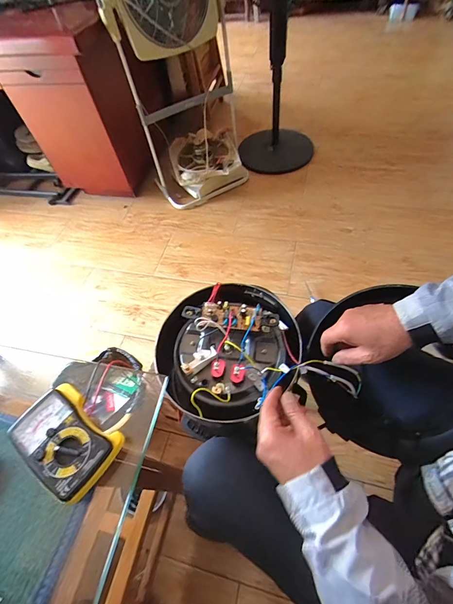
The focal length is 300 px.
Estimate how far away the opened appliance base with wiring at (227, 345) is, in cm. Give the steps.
Edge pixels: (154, 353), (301, 353)
Physical size ≈ 27.3 cm
Size in pixels = 301 - 154 = 147 px
Depth = focal length × physical size / size in pixels = 300 × 27.3 / 147 = 55.7 cm
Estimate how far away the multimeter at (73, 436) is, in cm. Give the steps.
Edge pixels: (29, 408), (101, 477)
Physical size ≈ 11.4 cm
Size in pixels = √((101 - 29)² + (477 - 408)²) = 100 px
Depth = focal length × physical size / size in pixels = 300 × 11.4 / 100 = 34.2 cm
